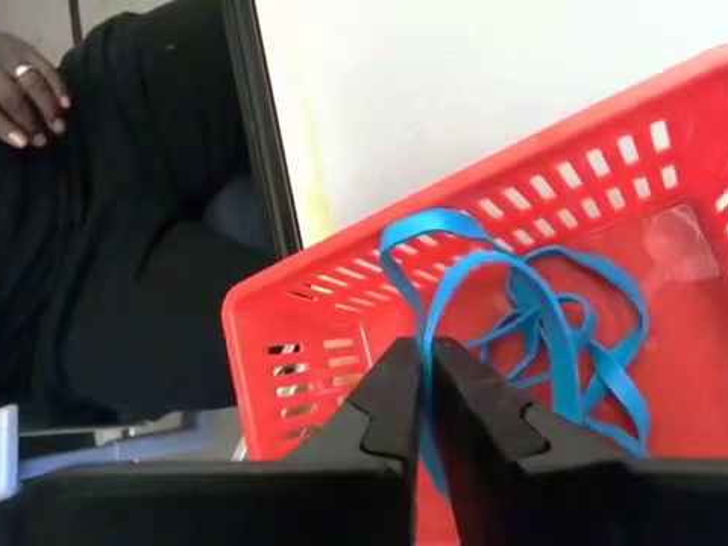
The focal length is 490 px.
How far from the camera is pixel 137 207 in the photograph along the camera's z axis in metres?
0.543

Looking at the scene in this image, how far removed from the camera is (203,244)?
0.534 metres

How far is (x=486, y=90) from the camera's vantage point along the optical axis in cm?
17.5

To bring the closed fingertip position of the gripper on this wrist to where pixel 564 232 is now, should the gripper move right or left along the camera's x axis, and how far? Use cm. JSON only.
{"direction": "right", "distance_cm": 4.8}

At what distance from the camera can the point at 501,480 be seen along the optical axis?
0.222ft

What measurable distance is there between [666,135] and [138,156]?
1.790ft

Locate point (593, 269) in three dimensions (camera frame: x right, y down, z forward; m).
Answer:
(0.068, -0.001, 0.145)

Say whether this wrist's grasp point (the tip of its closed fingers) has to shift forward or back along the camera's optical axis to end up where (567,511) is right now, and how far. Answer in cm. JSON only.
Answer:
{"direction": "back", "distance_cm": 5.9}

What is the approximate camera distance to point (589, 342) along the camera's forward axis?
0.147 metres

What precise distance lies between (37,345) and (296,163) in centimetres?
47.3

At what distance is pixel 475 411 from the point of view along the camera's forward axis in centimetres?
7.5

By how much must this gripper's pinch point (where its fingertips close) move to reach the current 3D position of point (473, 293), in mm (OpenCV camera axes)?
(24, -12, 59)

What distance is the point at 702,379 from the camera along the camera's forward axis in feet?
0.431

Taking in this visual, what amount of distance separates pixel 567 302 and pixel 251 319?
0.101 metres

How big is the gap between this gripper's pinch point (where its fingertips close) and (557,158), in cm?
5.5

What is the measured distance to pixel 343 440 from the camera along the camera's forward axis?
2.46 inches

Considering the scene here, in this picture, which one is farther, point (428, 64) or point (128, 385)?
point (128, 385)

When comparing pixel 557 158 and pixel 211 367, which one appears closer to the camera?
pixel 557 158

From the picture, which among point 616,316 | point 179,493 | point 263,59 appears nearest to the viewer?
point 179,493

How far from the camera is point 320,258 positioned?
0.142 meters

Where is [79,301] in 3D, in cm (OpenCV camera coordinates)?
(-30.4, 3.0, 53.1)

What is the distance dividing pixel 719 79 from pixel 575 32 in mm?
78

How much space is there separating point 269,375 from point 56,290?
47.2cm

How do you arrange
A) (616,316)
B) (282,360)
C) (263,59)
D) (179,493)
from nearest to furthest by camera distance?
(179,493), (616,316), (282,360), (263,59)

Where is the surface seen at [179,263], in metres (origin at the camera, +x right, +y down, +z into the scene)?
(-0.193, -0.010, 0.521)

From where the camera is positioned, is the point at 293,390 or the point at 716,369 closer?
the point at 716,369

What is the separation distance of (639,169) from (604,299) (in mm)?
43
